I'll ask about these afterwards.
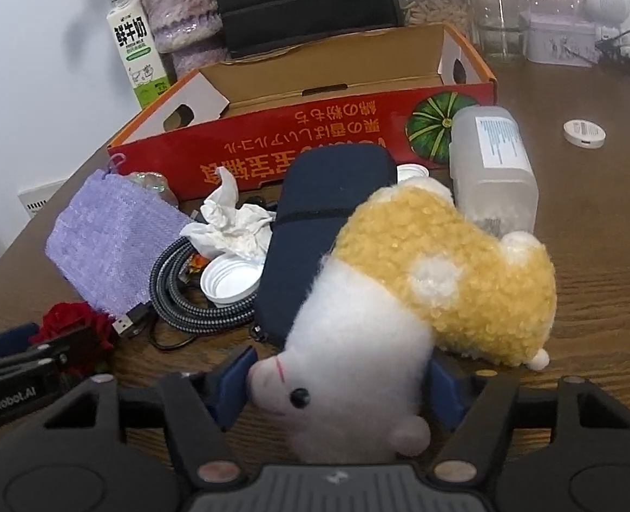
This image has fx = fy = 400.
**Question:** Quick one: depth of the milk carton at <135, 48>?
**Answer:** 23.7 in

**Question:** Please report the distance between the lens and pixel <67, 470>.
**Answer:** 2.0 in

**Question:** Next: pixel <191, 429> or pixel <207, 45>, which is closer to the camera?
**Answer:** pixel <191, 429>

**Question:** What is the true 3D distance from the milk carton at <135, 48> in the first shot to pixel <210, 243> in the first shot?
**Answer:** 22.6 in

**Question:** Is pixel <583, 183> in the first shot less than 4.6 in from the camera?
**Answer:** no

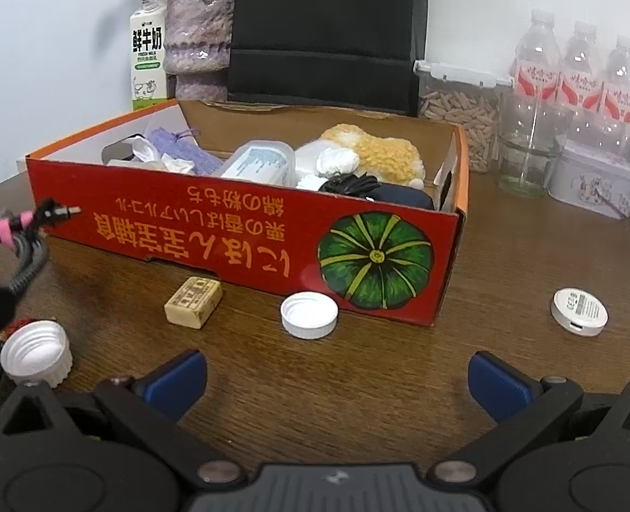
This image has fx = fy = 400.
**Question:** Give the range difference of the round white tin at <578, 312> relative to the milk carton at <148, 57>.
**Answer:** -14.5 in

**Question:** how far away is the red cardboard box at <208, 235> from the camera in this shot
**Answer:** 9.1 in

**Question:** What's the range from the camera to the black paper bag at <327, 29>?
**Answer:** 17.7 in

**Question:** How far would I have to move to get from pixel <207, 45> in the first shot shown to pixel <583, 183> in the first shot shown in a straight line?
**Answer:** 22.8 in

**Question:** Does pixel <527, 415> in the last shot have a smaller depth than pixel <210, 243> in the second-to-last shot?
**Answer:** yes

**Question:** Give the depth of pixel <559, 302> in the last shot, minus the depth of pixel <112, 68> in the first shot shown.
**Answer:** -20.4 in

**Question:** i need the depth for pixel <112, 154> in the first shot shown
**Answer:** 12.9 in

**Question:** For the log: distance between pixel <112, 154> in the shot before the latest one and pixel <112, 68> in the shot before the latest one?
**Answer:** 23.1 in

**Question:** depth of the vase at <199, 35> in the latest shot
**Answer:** 19.9 in

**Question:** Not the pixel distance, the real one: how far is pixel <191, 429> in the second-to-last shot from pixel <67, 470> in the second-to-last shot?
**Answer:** 1.0 in

